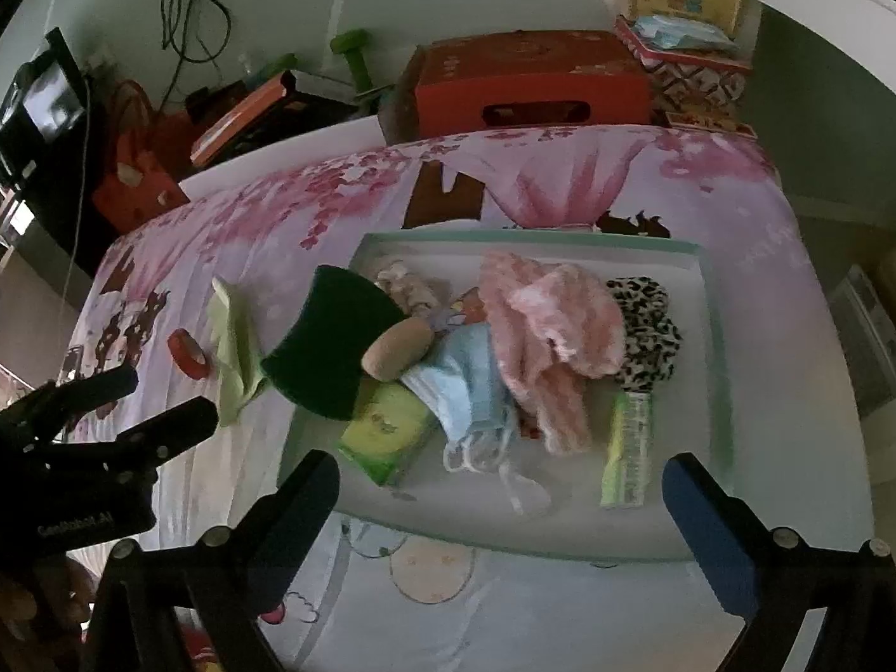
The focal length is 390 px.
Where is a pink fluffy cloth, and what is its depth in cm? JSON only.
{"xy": [555, 323], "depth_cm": 20.8}
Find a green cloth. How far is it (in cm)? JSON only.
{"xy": [316, 363], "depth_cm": 23.8}
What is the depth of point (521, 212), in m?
0.35
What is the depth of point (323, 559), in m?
0.22
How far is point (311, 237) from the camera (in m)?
0.38
